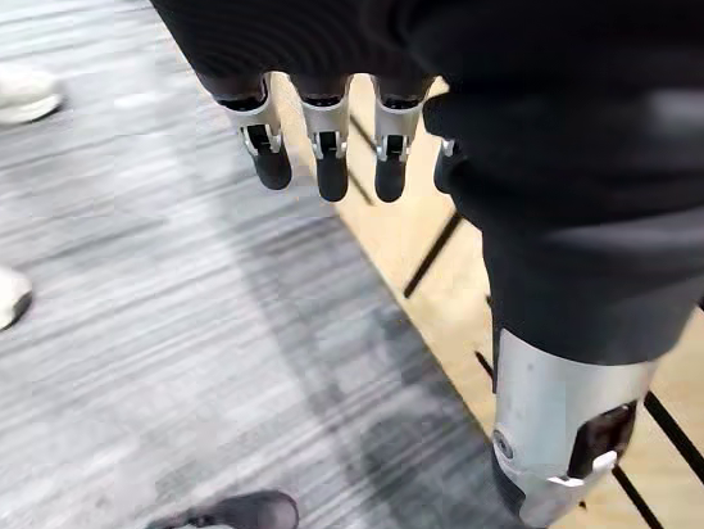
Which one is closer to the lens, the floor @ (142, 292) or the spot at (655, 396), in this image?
the spot at (655, 396)

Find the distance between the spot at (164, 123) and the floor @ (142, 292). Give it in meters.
approximately 0.368 m

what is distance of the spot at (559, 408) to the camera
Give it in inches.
approximately 3.7 in

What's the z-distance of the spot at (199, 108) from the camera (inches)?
approximately 33.0 in

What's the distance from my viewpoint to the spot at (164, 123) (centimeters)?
approximately 81.2 cm

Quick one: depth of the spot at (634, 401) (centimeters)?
approximately 9.1 cm

